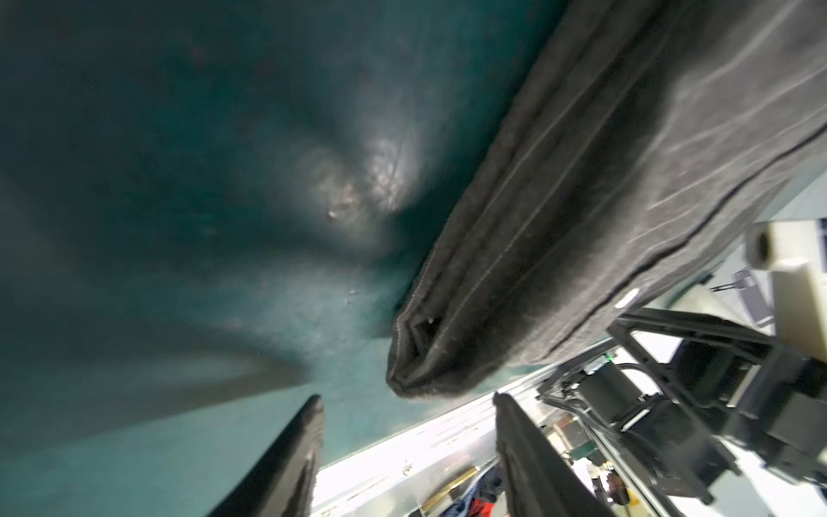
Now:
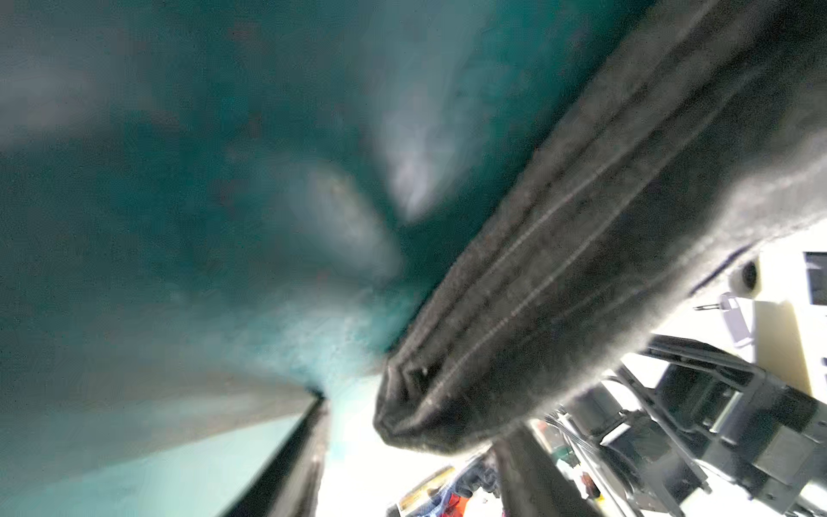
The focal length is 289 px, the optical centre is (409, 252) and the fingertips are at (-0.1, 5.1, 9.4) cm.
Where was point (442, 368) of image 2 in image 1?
[446, 314]
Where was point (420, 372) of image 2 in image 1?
[426, 323]
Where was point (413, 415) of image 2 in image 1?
[422, 364]
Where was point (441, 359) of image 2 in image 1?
[444, 306]
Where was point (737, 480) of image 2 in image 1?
[750, 446]
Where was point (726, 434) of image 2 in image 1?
[745, 408]
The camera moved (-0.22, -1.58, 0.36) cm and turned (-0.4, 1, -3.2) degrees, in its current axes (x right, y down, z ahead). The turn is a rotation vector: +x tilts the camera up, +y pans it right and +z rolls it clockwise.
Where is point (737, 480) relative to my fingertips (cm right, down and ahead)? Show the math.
Match in image 1: (750, 446)
Lens distortion: small, but non-square pixels can throw off triangulation
Estimated depth ≈ 18.2 cm
Right of the camera ≈ 20.7 cm
Down from the camera ≈ 13.4 cm
Offset = (right, down, depth) - fingertips = (20.7, 13.4, 18.2) - (-0.1, 5.1, 9.4) = (20.8, 8.3, 8.8) cm
If I closed now, would that point be between the fingertips? no
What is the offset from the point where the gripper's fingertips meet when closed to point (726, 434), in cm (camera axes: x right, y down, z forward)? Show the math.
Match in image 1: (745, 408)
Lens distortion: small, but non-square pixels can throw off triangulation
Estimated depth ≈ 18.5 cm
Right of the camera ≈ 20.4 cm
Down from the camera ≈ 10.9 cm
Offset = (right, down, depth) - fingertips = (20.4, 10.9, 18.5) - (-0.1, 5.1, 9.4) = (20.5, 5.8, 9.1) cm
If I closed now, would that point be between the fingertips? no
